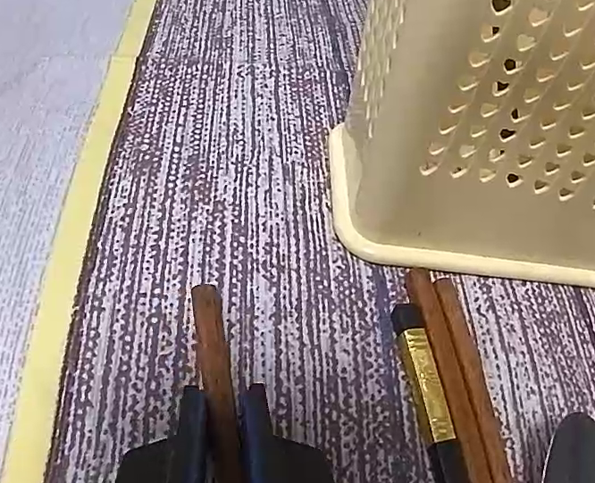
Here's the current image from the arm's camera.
- black gold-banded chopstick (x, y): (421, 378)
- purple tablecloth pixel: (249, 92)
